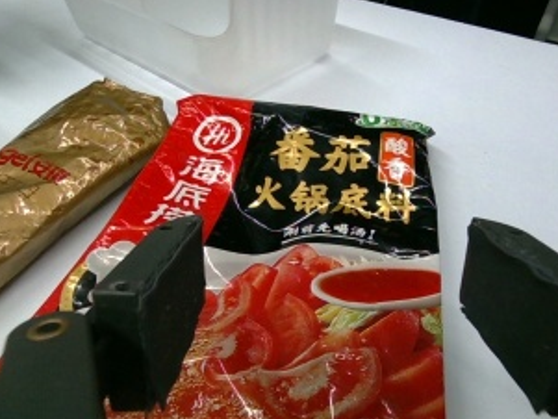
[request] I need the actual distance from pixel (202, 206) to pixel (349, 119), not the on-screen one. Give it in m. Format: JSON
[reply] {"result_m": 0.091}
[request] Given 0.072 metres, is pixel (317, 271) nearer the camera than that? Format: JSON
[reply] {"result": false}
[request] Can the camera see the pouch right now? Format: JSON
[reply] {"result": true}
